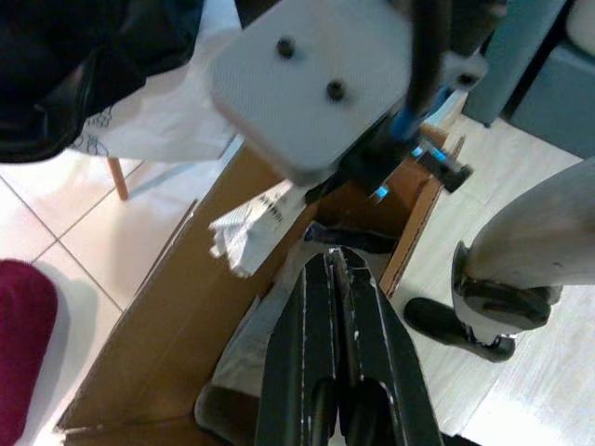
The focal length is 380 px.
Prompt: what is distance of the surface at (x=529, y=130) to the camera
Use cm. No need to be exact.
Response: 83 cm.

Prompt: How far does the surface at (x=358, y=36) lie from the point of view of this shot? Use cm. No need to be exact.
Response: 11 cm.

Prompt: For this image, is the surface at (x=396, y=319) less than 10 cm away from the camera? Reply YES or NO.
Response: YES.

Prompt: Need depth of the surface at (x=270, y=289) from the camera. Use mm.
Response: 621 mm.

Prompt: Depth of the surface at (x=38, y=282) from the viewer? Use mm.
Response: 790 mm.

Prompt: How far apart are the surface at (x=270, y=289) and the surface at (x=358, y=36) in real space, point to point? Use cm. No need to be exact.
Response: 54 cm.

